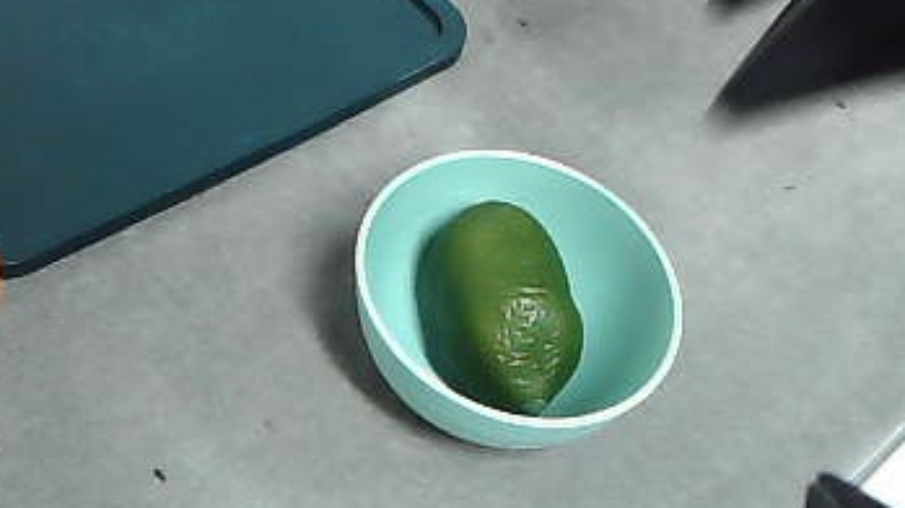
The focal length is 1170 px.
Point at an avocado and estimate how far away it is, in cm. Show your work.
Pixel: (496, 301)
Endpoints: (463, 211), (528, 414)
Span in the image = √((528 - 463)² + (414 - 211)²) = 213 px
Real span ≈ 8.1 cm
Depth = focal length · real span / span in the image = 1170 · 8.1 / 213 = 44.5 cm
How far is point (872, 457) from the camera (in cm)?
46.9
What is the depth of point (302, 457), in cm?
42.3
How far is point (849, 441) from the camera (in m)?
0.472
